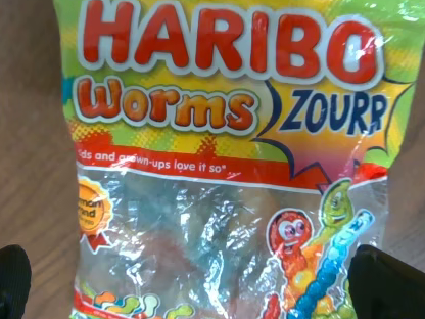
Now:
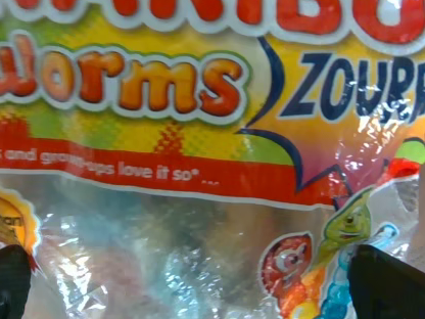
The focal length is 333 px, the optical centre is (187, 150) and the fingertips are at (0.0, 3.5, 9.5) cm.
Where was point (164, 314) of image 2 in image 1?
[201, 271]
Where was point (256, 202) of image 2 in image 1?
[265, 187]
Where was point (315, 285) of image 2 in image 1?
[313, 258]
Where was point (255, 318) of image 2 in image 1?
[265, 275]
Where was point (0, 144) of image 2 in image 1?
[91, 149]
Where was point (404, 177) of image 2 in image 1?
[376, 178]
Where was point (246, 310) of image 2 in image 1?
[258, 266]
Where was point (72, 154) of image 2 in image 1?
[140, 156]
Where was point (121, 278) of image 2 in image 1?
[169, 246]
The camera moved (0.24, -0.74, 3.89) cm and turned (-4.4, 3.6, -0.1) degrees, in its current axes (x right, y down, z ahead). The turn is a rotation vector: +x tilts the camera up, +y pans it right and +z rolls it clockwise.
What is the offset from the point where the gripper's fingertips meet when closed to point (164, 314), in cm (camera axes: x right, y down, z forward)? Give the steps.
Match in image 1: (201, 271)
Lens distortion: small
With the camera's turn undone = (201, 271) rotated by (4.4, -3.6, 0.1) degrees = (180, 243)
Parallax in y = 243 - 314 = -71 px
Pixels from centre = 243 - 150 = 93 px
Depth = (focal length · move down - pixels from centre · move ahead) / parallax = (333 · (-0.74) - 93 · 3.89) / (-71) = (-246.42 - 361.77) / (-71) = -608.19 / (-71) = 8.6 cm
Right of the camera = (x - centre x) · depth / focal length = (164 - 187) · 8.6 / 333 = -0.6 cm
Down from the camera = (y - centre y) · depth / focal length = (314 - 150) · 8.6 / 333 = 4.2 cm
Offset = (right, down, depth) - fingertips = (-0.6, 4.2, 8.6) - (0.0, 3.5, 9.5) = (-0.6, 0.7, -0.9) cm
Between the fingers? yes
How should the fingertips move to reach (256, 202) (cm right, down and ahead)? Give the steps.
Match in image 1: (265, 187)
Lens distortion: small
With the camera's turn undone = (265, 187) rotated by (4.4, -3.6, 0.1) degrees = (243, 161)
Parallax in y = 161 - 202 = -41 px
Pixels from centre = 161 - 150 = 11 px
Depth = (focal length · move down - pixels from centre · move ahead) / parallax = (333 · (-0.74) - 11 · 3.89) / (-41) = (-246.42 - 42.79) / (-41) = -289.21 / (-41) = 7.1 cm
Right of the camera = (x - centre x) · depth / focal length = (256 - 187) · 7.1 / 333 = 1.5 cm
Down from the camera = (y - centre y) · depth / focal length = (202 - 150) · 7.1 / 333 = 1.1 cm
Offset = (right, down, depth) - fingertips = (1.5, 1.1, 7.1) - (0.0, 3.5, 9.5) = (1.5, -2.4, -2.4) cm
Between the fingers? no
